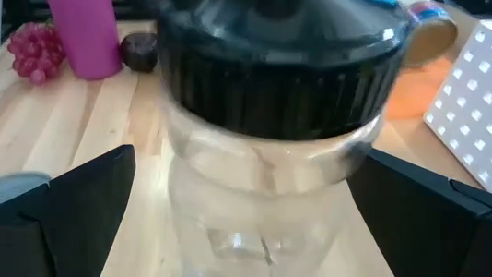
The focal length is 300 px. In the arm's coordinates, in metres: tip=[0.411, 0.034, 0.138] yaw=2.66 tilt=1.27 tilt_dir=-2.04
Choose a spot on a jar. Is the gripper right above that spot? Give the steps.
Jar: pixel (275, 83)
Going straight down, the gripper lands at: (246, 158)
Gap right in the picture ≈ 0.002 m
Gap up in the picture ≈ -0.028 m (measured in the arm's xy plane; from this camera angle, the point appears above the landing spot)
Picture right, in the arm's axes = (cos(yaw), sin(yaw)) = (cos(2.66), sin(2.66)) = (-0.886, 0.463)
Picture up, in the arm's axes = (-sin(yaw), cos(yaw)) = (-0.463, -0.886)
Move = gap right × picture right + gap up × picture up = 0.002 × (-0.886, 0.463) + (-0.028) × (-0.463, -0.886) = (0.011, 0.026) m
Goal = tip + move = (0.411, 0.034) + (0.011, 0.026) = (0.422, 0.060) m
Distance to move = √(0.011² + 0.026²) = 0.028 m
Lined up (within 0.02 m)? 0.028 ≥ 0.02, so no
